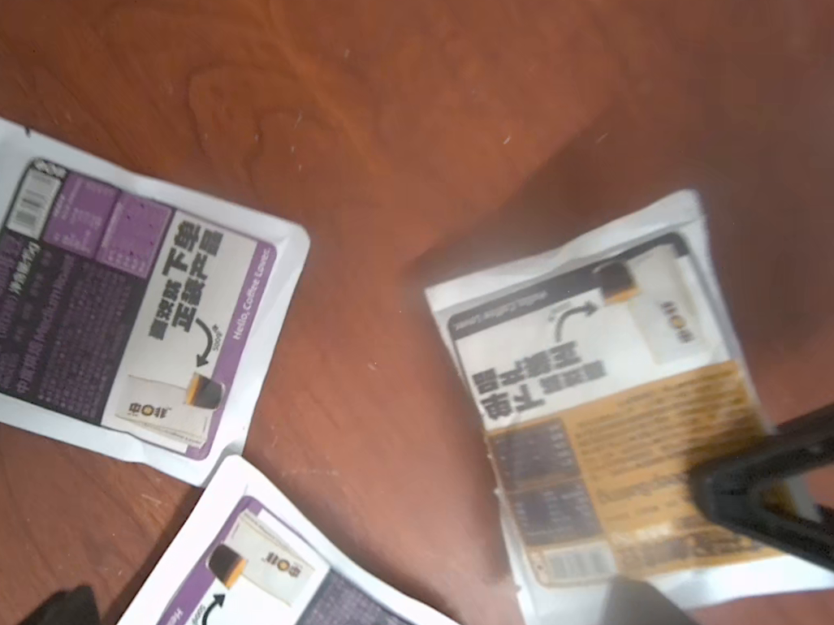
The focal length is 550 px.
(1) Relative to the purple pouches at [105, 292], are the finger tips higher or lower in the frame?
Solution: In the frame, the finger tips appear lower than the purple pouches at [105, 292].
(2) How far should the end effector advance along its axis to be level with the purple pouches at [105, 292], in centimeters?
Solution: 11.7 centimeters in the pointing direction.
